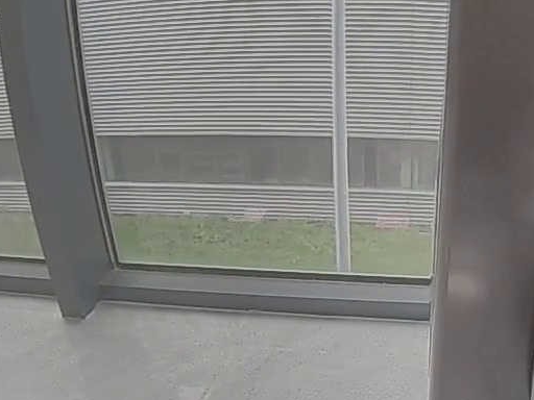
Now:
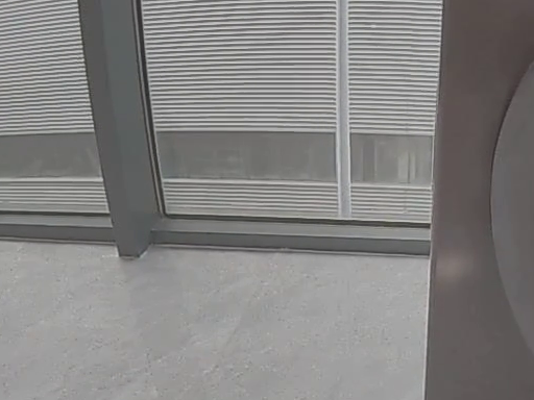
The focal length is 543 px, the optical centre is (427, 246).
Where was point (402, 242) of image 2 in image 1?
[390, 304]
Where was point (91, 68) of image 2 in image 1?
[18, 97]
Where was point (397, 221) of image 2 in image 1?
[391, 276]
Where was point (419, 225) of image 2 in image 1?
[414, 278]
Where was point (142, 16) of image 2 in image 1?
[83, 30]
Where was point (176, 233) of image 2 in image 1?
[129, 288]
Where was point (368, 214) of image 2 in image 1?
[359, 268]
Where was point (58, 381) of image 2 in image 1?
out of view
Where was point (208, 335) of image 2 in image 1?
out of view
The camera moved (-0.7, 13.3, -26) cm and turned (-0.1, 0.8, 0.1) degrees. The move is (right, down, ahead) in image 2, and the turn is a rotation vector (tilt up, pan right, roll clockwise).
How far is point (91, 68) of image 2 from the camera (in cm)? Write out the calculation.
In image 1: (18, 97)
Lens distortion: too large to triangulate
Depth: about 112.3 cm
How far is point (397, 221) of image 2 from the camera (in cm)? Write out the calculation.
In image 1: (391, 276)
Lens distortion: small
With the camera's turn undone = (391, 276) rotated by (0.1, -0.8, -0.1) degrees = (383, 275)
Disparity in y = 275 - 221 = 54 px
Pixels from centre = 275 - 246 = 29 px
Depth = (focal length * move down - pixels from centre * move ahead) / disparity = (543 * 13.3 - 29 * (-26)) / 54 = (7221.9 - (-754)) / 54 = 7975.9 / 54 = 147.7 cm
